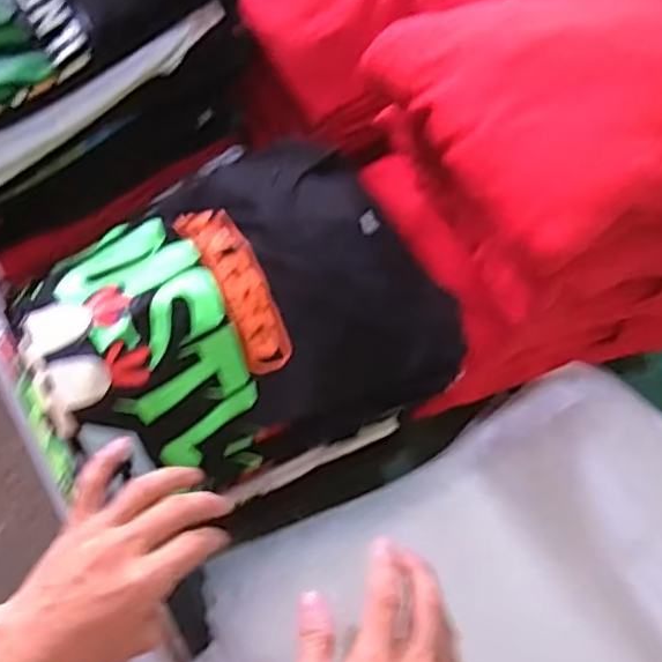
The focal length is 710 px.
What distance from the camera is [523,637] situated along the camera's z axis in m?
0.576

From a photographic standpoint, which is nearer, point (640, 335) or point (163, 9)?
point (163, 9)

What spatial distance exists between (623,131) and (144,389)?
0.328 metres

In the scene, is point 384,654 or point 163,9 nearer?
point 384,654

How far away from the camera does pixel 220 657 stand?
0.530 m

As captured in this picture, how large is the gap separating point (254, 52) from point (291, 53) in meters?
0.033

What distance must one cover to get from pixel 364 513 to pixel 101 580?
0.982 feet

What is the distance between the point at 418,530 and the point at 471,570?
0.050 metres

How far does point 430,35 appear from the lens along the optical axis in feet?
1.743

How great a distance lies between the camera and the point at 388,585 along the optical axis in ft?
1.410

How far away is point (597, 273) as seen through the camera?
1.866ft

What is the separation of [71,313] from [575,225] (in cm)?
32.2

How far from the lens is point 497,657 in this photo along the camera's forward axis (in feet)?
1.883

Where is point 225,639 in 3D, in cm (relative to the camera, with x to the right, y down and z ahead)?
(-8.4, 24.6, 53.9)

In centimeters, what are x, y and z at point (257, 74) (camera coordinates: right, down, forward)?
(-7.3, -22.7, 65.5)

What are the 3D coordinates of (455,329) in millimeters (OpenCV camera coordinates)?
(78, 2, 516)

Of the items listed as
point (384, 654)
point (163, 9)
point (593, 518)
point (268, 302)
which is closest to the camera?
point (384, 654)

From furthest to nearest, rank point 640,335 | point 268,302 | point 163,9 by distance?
point 640,335, point 163,9, point 268,302

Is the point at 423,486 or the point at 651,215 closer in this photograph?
the point at 651,215

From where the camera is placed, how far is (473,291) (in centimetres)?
58.1

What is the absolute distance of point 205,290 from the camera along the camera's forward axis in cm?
47.3

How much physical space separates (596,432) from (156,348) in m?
0.357

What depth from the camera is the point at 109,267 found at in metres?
0.484
